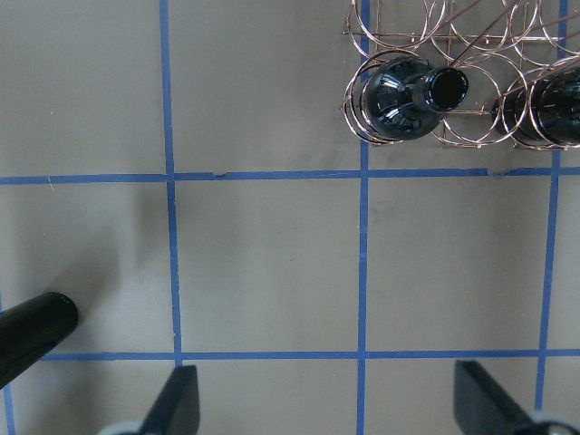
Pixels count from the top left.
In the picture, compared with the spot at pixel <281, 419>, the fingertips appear higher.
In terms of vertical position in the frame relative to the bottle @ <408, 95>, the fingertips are further down.
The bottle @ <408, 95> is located 24 cm from the end effector's fingertips.
